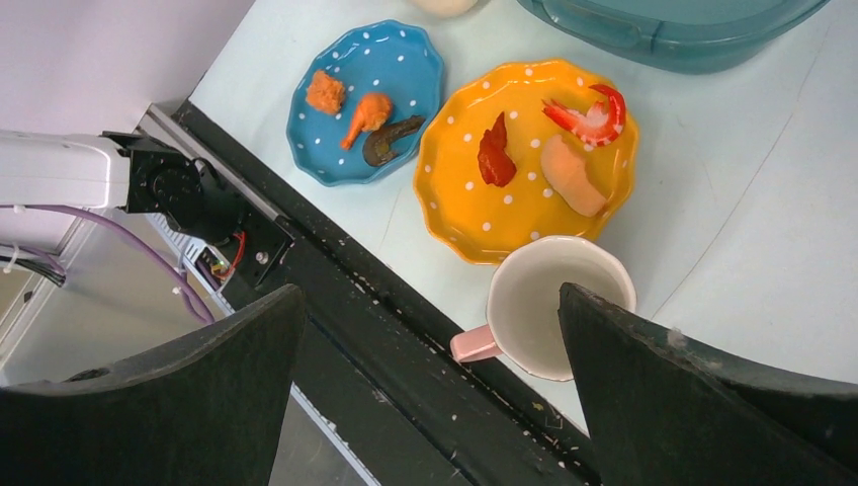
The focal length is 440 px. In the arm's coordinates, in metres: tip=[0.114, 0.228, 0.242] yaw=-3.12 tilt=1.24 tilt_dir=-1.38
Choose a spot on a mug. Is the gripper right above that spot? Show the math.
Mug: at (546, 309)
Where the gripper would land: (531, 335)
Gap right in the picture ≈ 0.007 m
Gap up in the picture ≈ 0.019 m
Picture right, in the arm's axes = (cos(yaw), sin(yaw)) = (cos(-3.12), sin(-3.12)) = (-1.000, -0.022)
Picture up, in the arm's axes = (-sin(yaw), cos(yaw)) = (0.022, -1.000)
Move = gap right × picture right + gap up × picture up = 0.007 × (-1.000, -0.022) + 0.019 × (0.022, -1.000) = (-0.007, -0.019) m
Target = tip + move = (0.114, 0.228) + (-0.007, -0.019) = (0.107, 0.209) m
Length of the move = √((-0.007)² + (-0.019)²) = 0.02025 m
Lined up (within 0.02 m)? 0.02025 ≥ 0.02, so no
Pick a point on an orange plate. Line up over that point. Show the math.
Orange plate: at (454, 201)
Where the gripper would land: (531, 335)
Gap right in the picture ≈ -0.080 m
Gap up in the picture ≈ 0.134 m
Picture right, in the arm's axes = (cos(yaw), sin(yaw)) = (cos(-3.12), sin(-3.12)) = (-1.000, -0.022)
Picture up, in the arm's axes = (-sin(yaw), cos(yaw)) = (0.022, -1.000)
Move = gap right × picture right + gap up × picture up = -0.080 × (-1.000, -0.022) + 0.134 × (0.022, -1.000) = (0.083, -0.132) m
Target = tip + move = (0.114, 0.228) + (0.083, -0.132) = (0.197, 0.096) m
Length of the move = √(0.083² + (-0.132)²) = 0.156 m
Lined up to begin with (within 0.02 m)? 0.156 ≥ 0.02, so no
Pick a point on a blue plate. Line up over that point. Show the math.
Blue plate: at (405, 81)
Where the gripper would land: (531, 335)
Gap right in the picture ≈ -0.133 m
Gap up in the picture ≈ 0.281 m
Picture right, in the arm's axes = (cos(yaw), sin(yaw)) = (cos(-3.12), sin(-3.12)) = (-1.000, -0.022)
Picture up, in the arm's axes = (-sin(yaw), cos(yaw)) = (0.022, -1.000)
Move = gap right × picture right + gap up × picture up = -0.133 × (-1.000, -0.022) + 0.281 × (0.022, -1.000) = (0.139, -0.278) m
Target = tip + move = (0.114, 0.228) + (0.139, -0.278) = (0.253, -0.050) m
Length of the move = √(0.139² + (-0.278)²) = 0.311 m
Lined up to begin with (within 0.02 m)? 0.311 ≥ 0.02, so no
